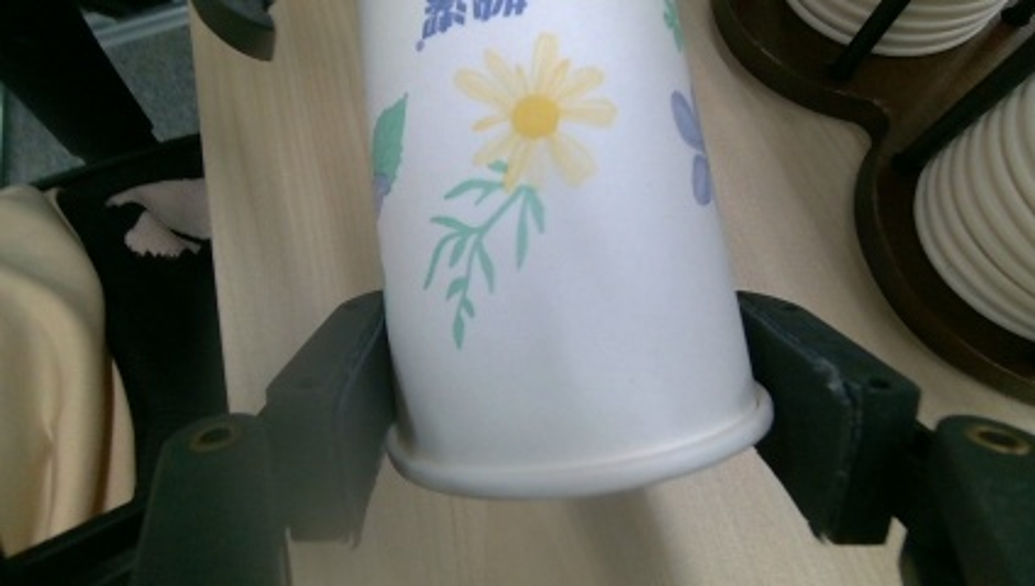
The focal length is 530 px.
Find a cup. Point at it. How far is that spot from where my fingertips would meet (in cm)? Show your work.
Where the fingertips would meet: pixel (558, 333), depth ≈ 11.2 cm
Cup: pixel (579, 394), depth ≈ 5.6 cm
Ahead = object depth - fingertip depth = 5.6 - 11.2 = -5.6 cm
Right of the fingertips ≈ -0.2 cm
Down from the fingertips ≈ 0.2 cm
Straight-line distance = sqrt(ahead^2 + right^2 + down^2) = sqrt((-5.6)^2 + (-0.2)^2 + 0.2^2) = 5.6 cm
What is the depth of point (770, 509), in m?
0.139
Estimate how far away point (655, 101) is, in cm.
6.1
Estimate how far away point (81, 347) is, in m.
0.201
